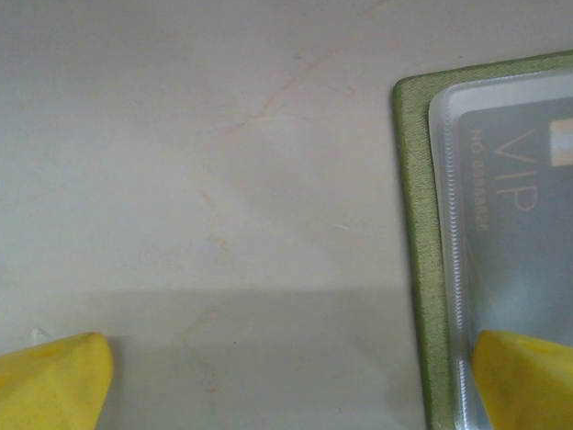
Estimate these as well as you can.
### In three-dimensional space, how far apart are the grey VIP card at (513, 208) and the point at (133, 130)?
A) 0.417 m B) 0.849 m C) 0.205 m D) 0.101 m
D)

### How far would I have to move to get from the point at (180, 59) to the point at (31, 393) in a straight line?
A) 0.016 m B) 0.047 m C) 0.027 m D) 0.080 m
D)

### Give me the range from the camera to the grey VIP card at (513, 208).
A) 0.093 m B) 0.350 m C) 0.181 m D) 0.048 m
A)

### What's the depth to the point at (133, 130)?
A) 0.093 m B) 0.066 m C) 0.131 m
A)

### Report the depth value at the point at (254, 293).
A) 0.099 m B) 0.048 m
A)

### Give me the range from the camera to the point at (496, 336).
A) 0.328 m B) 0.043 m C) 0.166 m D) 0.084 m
D)

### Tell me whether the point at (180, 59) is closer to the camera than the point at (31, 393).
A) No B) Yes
A)

